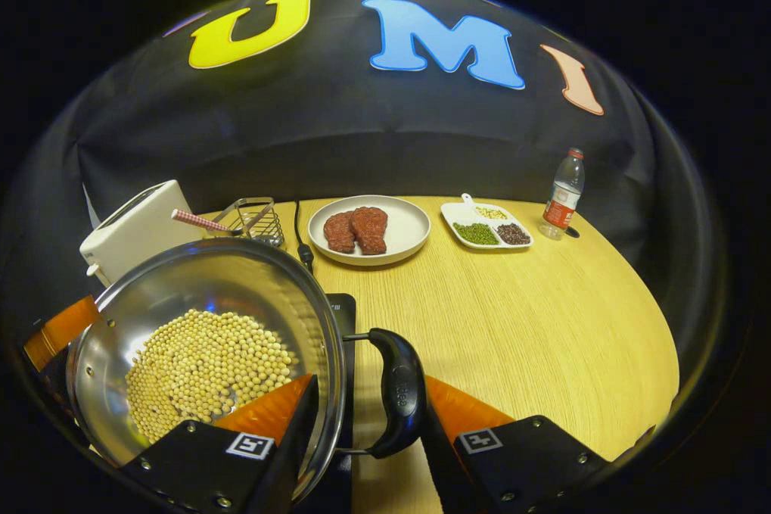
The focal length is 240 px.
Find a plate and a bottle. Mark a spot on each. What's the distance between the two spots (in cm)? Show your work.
Plate: pixel (406, 232), depth ≈ 39.4 cm
Bottle: pixel (554, 220), depth ≈ 34.2 cm
Difference across the image ≈ 30.7 cm
Depth difference = 39.4 - 34.2 = 5.2 cm
Distance = sqrt(difference across the image^2 + depth difference^2) = sqrt(30.7^2 + 5.2^2) = 31.1 cm
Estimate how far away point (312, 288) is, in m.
0.153
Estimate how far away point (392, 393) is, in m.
0.108
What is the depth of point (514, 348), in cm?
22.5
